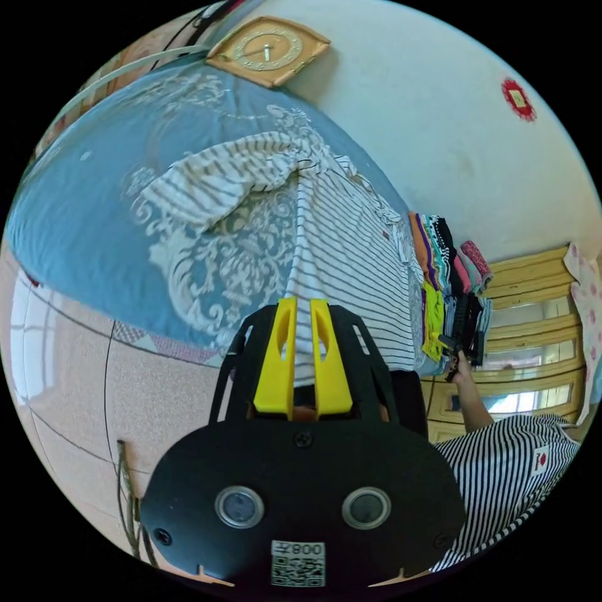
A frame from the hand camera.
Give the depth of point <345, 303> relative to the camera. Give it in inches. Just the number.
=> 20
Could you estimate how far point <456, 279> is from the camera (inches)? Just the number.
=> 50
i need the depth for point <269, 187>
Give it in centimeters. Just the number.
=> 38
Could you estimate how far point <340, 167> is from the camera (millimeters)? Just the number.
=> 638
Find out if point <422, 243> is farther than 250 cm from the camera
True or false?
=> false
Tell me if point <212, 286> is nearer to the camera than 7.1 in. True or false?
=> false
